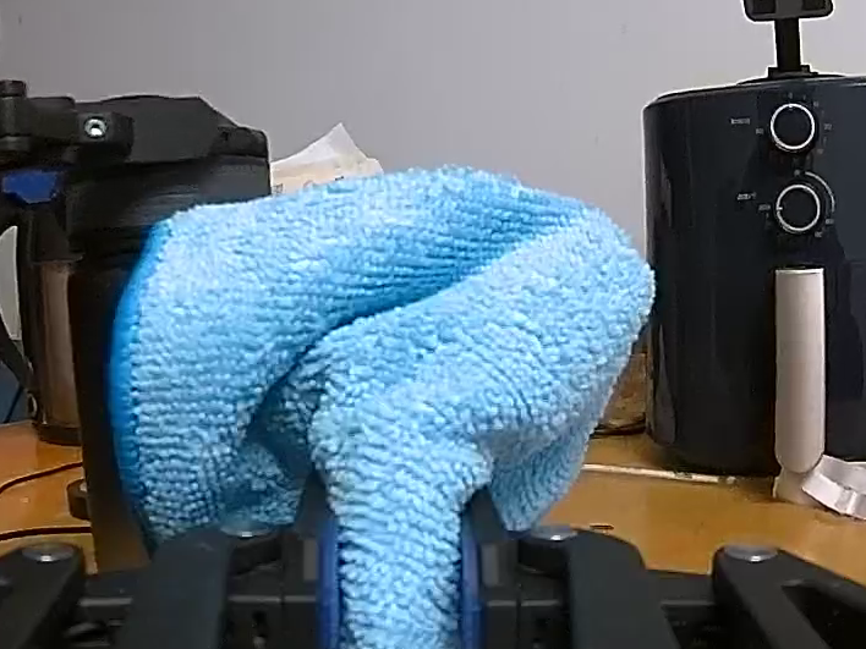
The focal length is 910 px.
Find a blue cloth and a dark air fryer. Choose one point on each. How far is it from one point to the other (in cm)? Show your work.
Blue cloth: at (410, 335), depth ~ 12.0 cm
Dark air fryer: at (798, 165), depth ~ 58.4 cm
Gap in the image plane ~ 29.4 cm
Depth gap = 58.4 - 12.0 = 46.4 cm
Distance = sqrt(gap in the image plane**2 + depth gap**2) = sqrt(29.4**2 + 46.4**2) = 54.9 cm
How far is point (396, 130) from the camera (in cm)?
124.0
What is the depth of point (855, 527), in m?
0.49
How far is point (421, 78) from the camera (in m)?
1.22
